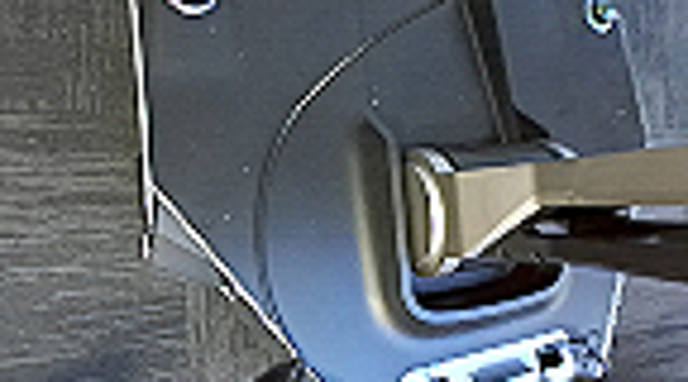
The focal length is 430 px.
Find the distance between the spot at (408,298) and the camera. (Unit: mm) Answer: 412 mm
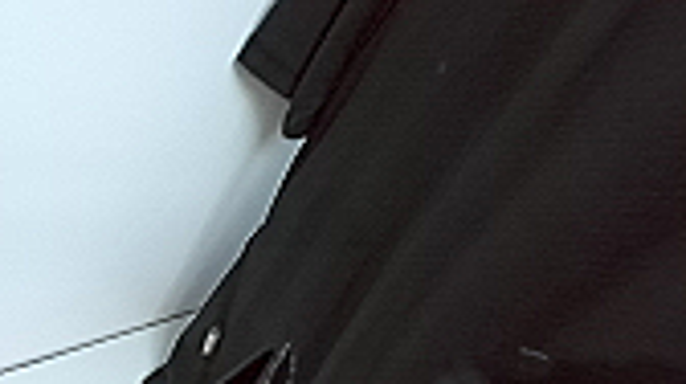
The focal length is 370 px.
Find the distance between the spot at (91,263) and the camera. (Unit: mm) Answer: 368 mm
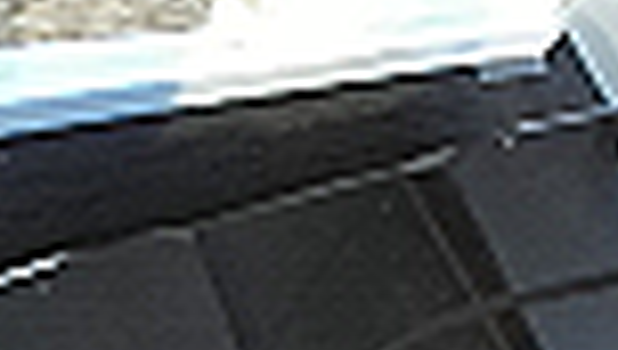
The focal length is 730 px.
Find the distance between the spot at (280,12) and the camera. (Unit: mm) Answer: 776 mm
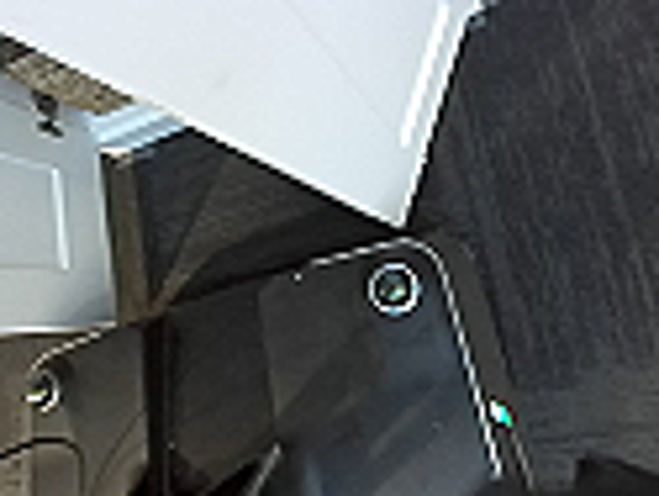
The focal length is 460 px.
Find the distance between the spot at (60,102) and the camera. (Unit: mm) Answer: 917 mm
